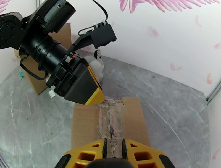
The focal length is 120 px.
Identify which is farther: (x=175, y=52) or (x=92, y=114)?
(x=175, y=52)

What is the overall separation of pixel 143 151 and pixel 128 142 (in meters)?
0.016

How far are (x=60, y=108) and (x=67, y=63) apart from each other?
26.0 centimetres

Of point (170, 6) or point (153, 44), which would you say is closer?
point (170, 6)

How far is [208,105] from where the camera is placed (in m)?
0.497

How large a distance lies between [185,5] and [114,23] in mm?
344

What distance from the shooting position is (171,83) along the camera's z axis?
0.535 meters

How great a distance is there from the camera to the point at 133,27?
0.472 meters

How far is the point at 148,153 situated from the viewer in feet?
0.212

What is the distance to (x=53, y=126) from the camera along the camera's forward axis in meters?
0.326

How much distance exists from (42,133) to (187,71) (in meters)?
0.675

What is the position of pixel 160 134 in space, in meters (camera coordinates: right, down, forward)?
(0.159, 0.169, 0.346)

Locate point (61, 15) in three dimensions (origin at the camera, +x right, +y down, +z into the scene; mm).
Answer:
(-88, -116, 153)

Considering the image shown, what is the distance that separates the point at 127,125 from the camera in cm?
19.4

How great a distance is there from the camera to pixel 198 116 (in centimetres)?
40.5

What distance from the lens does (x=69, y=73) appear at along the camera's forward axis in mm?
163
